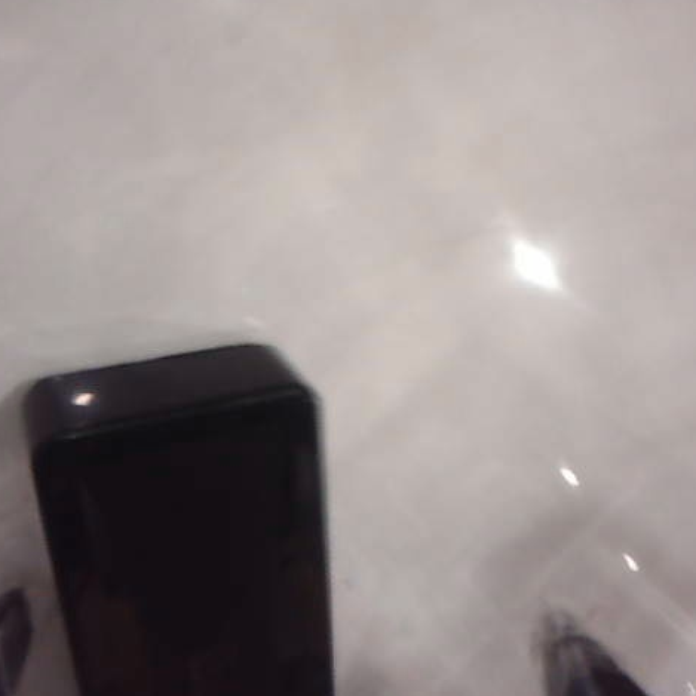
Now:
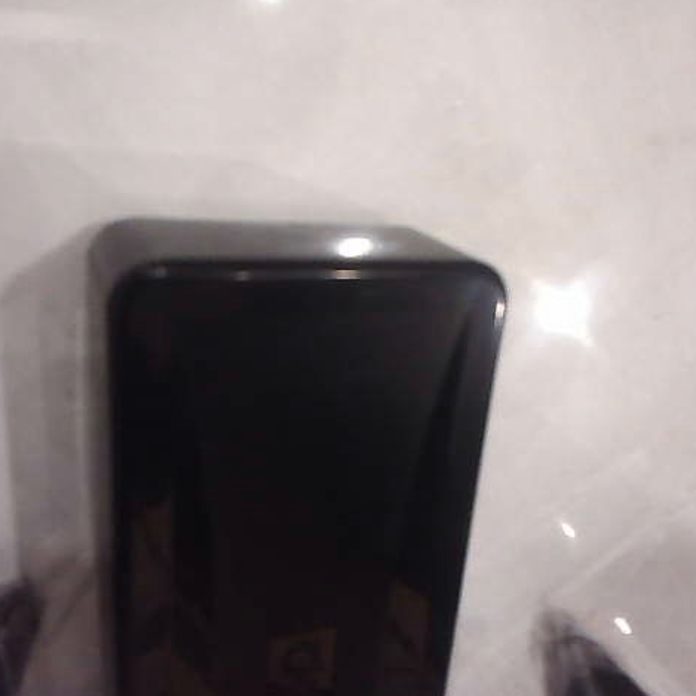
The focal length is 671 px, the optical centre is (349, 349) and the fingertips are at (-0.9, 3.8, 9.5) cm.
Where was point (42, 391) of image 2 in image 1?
[6, 499]
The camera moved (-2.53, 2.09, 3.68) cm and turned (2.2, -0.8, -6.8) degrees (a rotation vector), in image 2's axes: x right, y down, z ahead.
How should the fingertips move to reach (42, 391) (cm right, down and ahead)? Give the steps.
Match in image 1: (6, 499)
Lens distortion: small
Without the rotation = (6, 499) rotated by (-2.2, 0.8, 6.8) degrees = (-2, 484)
Parallax in y = 484 − 391 = 93 px
Pixels from centre = 484 − 349 = 135 px
Depth = (focal length × move down − pixels from centre × move ahead) ÷ parallax = (671 × 2.09 − 135 × 3.68) ÷ 93 = (1402.39 − 496.8) ÷ 93 = 905.59 ÷ 93 = 9.7 cm
Right of the camera = (x − centre x) × depth ÷ focal length = (42 − 349) × 9.7 ÷ 671 = -4.4 cm
Down from the camera = (y − centre y) × depth ÷ focal length = (391 − 349) × 9.7 ÷ 671 = 0.6 cm
From the fingertips = (right, down, depth) − fingertips = (-4.4, 0.6, 9.7) − (-0.9, 3.8, 9.5) = (-3.5, -3.2, 0.2) cm
Would closing now pinch that exact spot? no
